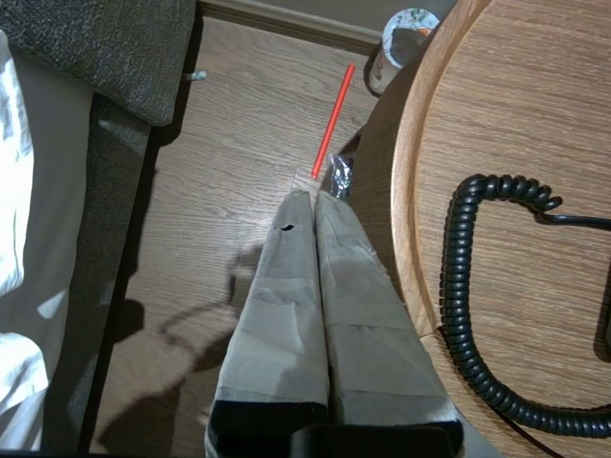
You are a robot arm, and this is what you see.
The difference in camera distance, the red straw @ (332, 120) minus the spot at pixel (363, 4), is 15.6 centimetres.
The difference in camera distance, the spot at pixel (93, 403) minus the spot at pixel (61, 108), is 42.2 centimetres.
The difference in camera distance, the spot at pixel (212, 149) minus the spot at pixel (105, 122), is 32.8 centimetres.
